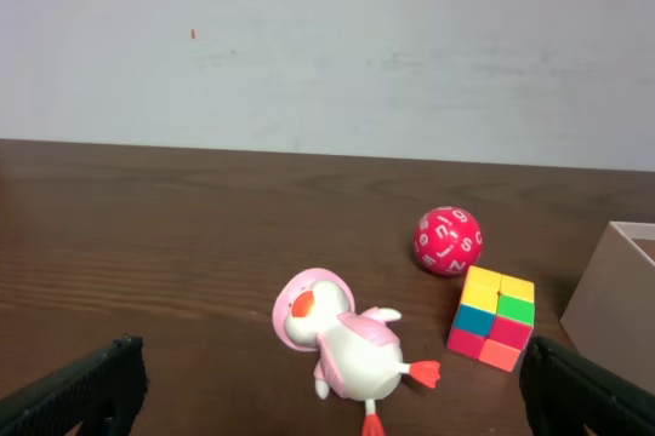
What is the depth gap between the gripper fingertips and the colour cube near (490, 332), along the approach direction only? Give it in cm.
14.4 cm

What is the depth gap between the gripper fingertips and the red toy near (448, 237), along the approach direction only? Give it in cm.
23.2 cm

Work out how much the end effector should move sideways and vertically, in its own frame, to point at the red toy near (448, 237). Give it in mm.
Right by 105 mm and down by 94 mm

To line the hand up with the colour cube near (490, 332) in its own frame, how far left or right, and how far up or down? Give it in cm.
Right by 11.5 cm and down by 12.2 cm

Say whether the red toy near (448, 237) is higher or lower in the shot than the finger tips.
Higher

